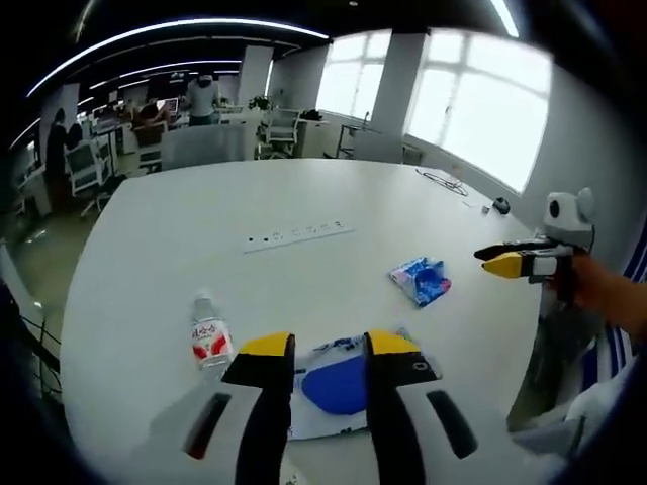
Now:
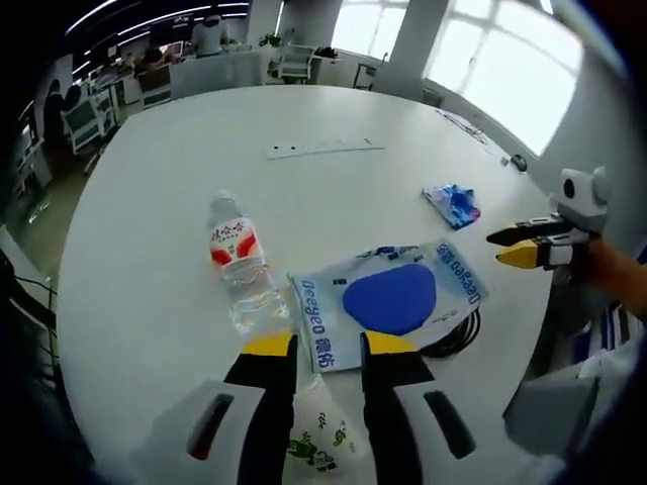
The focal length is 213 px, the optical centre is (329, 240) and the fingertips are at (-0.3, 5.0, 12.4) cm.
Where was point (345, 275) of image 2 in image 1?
[304, 365]
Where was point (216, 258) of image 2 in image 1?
[196, 352]
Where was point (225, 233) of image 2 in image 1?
[203, 333]
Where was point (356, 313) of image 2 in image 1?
[314, 398]
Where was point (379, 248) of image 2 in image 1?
[336, 340]
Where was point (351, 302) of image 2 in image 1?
[309, 389]
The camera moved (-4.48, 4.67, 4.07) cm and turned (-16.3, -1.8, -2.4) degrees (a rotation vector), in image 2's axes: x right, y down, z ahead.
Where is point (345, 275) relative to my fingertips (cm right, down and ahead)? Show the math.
In image 1: (304, 365)
Lens distortion: too large to triangulate
Depth ≈ 23.5 cm
Right of the camera = (x - centre x) * depth / focal length = (345 - 329) * 23.5 / 213 = 1.8 cm
Down from the camera = (y - centre y) * depth / focal length = (275 - 240) * 23.5 / 213 = 3.9 cm
From the fingertips = (right, down, depth) - fingertips = (1.8, 3.9, 23.5) - (-0.3, 5.0, 12.4) = (2.1, -1.1, 11.1) cm
Between the fingers? no
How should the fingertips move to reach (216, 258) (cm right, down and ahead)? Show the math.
In image 1: (196, 352)
Lens distortion: too large to triangulate
Depth ≈ 17.1 cm
Right of the camera ≈ -10.0 cm
Down from the camera ≈ 1.5 cm
From the fingertips = (right, down, depth) - fingertips = (-10.0, 1.5, 17.1) - (-0.3, 5.0, 12.4) = (-9.7, -3.5, 4.7) cm
Between the fingers? no
